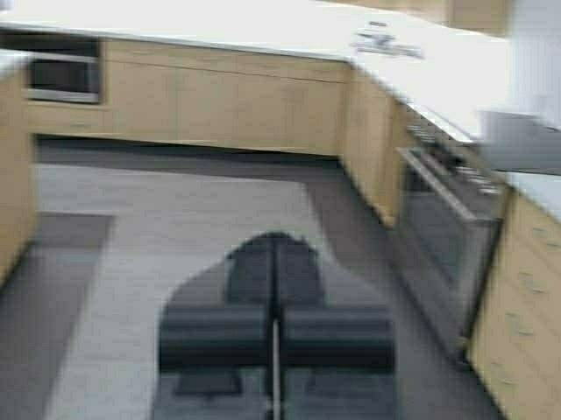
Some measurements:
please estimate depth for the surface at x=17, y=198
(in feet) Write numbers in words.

Seven feet.

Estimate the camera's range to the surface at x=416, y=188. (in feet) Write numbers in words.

Eight feet.

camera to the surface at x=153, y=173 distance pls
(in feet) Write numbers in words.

Eleven feet.

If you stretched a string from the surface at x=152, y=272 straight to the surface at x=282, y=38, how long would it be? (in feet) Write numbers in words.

Six feet.

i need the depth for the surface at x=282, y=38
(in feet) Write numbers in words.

Eleven feet.

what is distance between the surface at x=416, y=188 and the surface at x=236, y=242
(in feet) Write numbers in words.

Three feet.

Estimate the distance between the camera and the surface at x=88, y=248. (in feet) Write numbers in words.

Eight feet.

